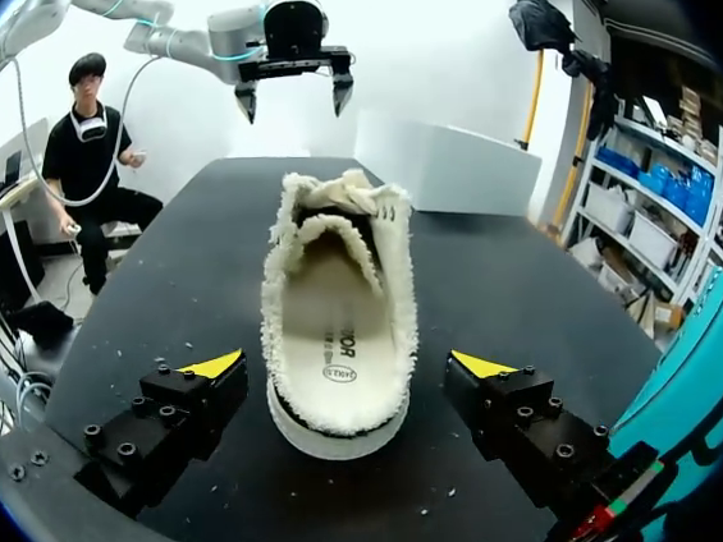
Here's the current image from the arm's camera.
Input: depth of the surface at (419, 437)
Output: 13.0 centimeters
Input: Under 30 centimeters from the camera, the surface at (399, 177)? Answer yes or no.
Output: No
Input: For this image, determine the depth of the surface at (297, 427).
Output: 10.6 centimeters
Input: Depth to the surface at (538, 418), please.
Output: 5.7 centimeters
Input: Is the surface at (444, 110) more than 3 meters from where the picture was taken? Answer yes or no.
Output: No
